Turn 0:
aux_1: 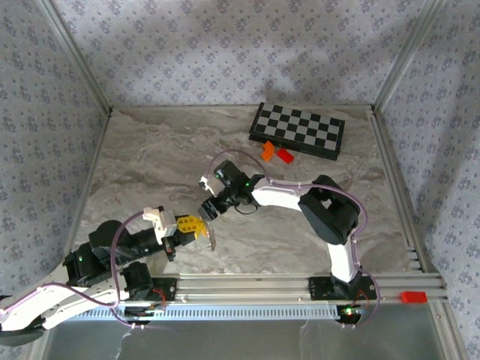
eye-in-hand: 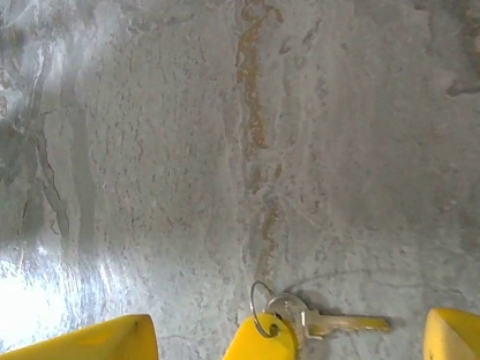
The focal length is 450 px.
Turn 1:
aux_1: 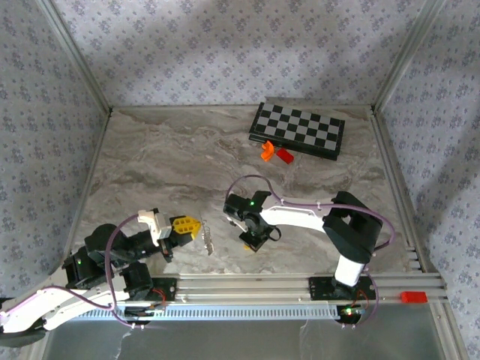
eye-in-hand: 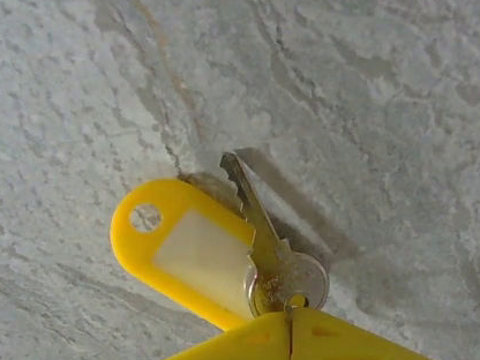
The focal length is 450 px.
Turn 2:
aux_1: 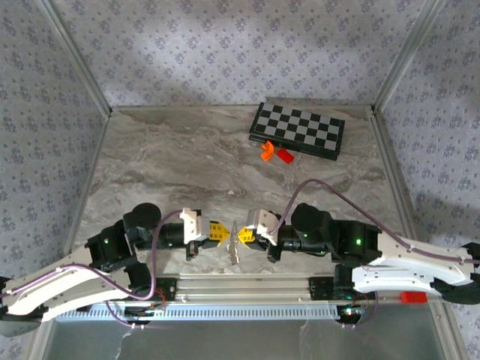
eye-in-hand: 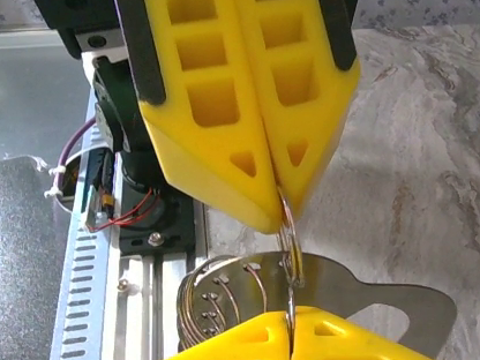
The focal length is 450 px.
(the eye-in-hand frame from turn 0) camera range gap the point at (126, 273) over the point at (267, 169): 0.033 metres
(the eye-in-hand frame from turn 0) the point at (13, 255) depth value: 0.243 metres
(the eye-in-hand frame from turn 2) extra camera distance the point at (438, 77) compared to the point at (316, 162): 0.499 metres
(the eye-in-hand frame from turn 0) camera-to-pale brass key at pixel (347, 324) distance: 0.137 metres
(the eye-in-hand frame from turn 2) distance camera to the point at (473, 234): 0.437 metres
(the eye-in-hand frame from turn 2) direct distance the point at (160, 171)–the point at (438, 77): 0.406 metres
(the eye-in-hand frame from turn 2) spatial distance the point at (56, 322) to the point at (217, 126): 0.357 metres
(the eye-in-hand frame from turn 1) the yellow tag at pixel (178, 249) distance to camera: 0.098 metres
